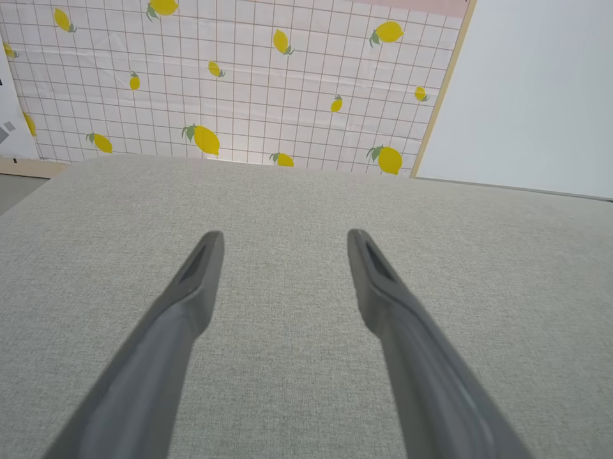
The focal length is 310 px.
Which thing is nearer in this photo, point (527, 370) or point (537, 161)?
point (527, 370)

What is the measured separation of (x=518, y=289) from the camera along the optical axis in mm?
310

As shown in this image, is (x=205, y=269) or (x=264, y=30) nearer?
(x=205, y=269)

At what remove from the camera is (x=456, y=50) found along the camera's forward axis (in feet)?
2.758

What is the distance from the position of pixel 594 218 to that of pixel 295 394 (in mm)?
522

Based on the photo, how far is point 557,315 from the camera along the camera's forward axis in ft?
0.953

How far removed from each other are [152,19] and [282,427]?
0.939 metres

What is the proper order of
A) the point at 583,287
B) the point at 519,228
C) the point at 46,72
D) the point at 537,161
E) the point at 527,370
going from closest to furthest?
1. the point at 527,370
2. the point at 583,287
3. the point at 519,228
4. the point at 46,72
5. the point at 537,161

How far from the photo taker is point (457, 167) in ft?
3.945

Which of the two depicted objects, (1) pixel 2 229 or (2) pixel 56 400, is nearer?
(2) pixel 56 400

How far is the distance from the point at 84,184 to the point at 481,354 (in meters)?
0.458

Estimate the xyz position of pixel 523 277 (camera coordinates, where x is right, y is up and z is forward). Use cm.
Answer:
(21.3, -4.7, 32.5)

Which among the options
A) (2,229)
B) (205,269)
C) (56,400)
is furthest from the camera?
(2,229)

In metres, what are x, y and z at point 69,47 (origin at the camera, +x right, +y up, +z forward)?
(-0.642, 0.497, 0.741)

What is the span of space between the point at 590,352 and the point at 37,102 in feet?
4.131

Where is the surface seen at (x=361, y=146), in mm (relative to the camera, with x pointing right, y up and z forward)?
(167, 259, 979)

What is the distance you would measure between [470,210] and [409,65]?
1.962 feet

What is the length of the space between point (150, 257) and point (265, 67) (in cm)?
73.0

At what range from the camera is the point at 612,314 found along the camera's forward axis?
11.89 inches

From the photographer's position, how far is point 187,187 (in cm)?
38.1

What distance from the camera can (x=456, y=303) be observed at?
282mm

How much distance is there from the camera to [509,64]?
990 mm

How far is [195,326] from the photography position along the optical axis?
0.254ft
